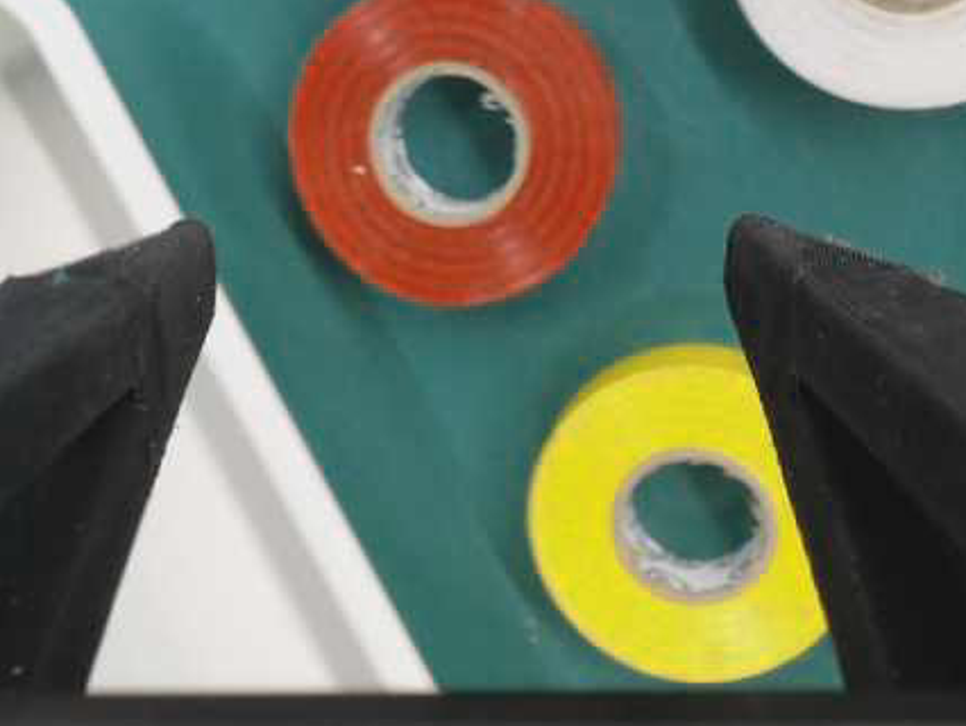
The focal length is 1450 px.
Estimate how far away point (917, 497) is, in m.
0.111
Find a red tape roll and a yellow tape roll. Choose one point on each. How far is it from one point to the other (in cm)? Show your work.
Red tape roll: pixel (436, 250), depth ≈ 32.5 cm
Yellow tape roll: pixel (713, 620), depth ≈ 32.5 cm
Gap in the image plane ≈ 10.4 cm
Depth gap = 32.5 - 32.5 = 0.0 cm
Total distance = √(gap in the image plane² + depth gap²) = √(10.4² + 0.0²) = 10.4 cm
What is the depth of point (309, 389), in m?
0.356
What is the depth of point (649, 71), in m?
0.327
